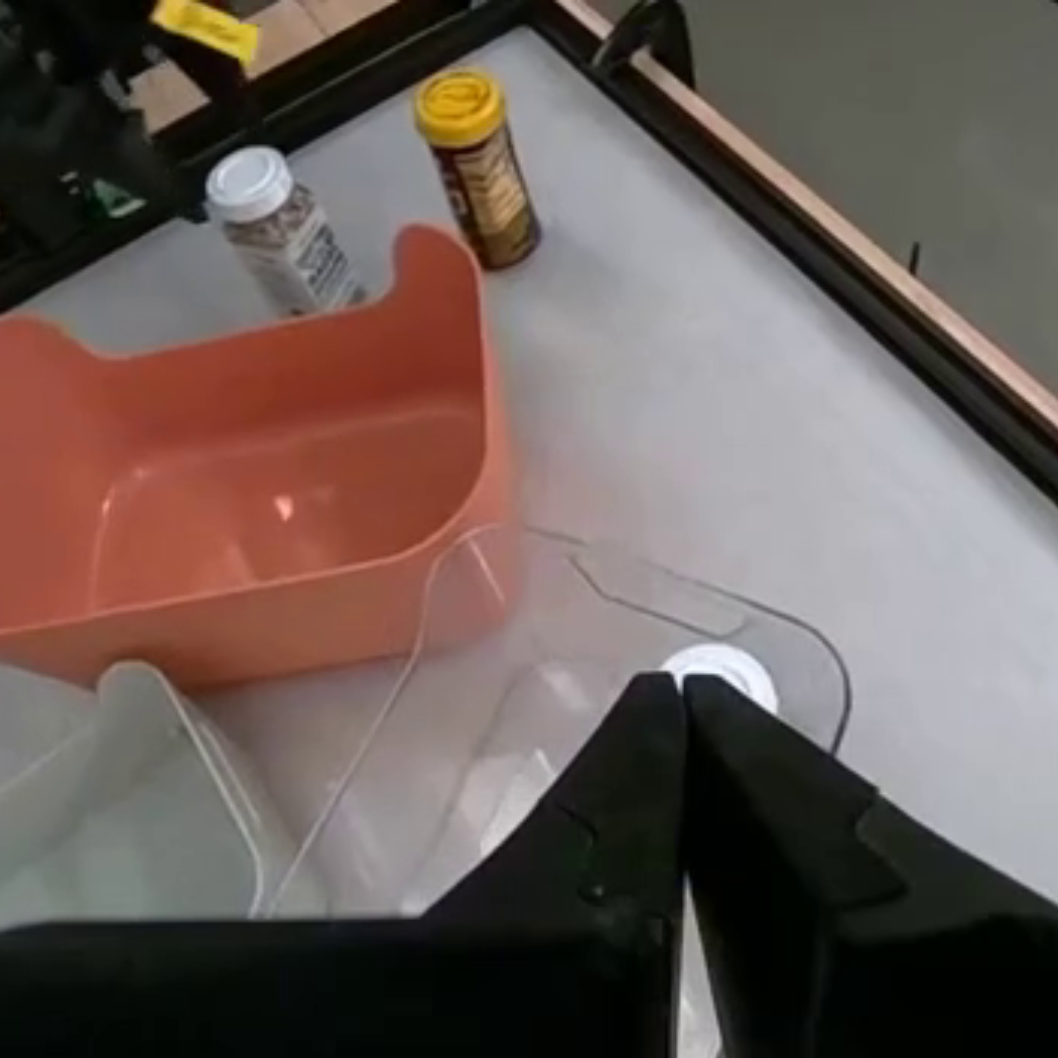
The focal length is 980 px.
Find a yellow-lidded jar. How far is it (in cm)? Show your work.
Position in the image: (473, 158)
Endpoints: (450, 74), (501, 267)
Span in the image = sqrt((501 - 450)^2 + (267 - 74)^2) = 200 px
Actual span: about 11.2 cm
Distance = focal length * actual span / span in the image = 980 * 11.2 / 200 = 54.9 cm
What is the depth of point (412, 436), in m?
0.550
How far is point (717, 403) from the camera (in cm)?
53.4
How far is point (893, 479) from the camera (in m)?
0.493
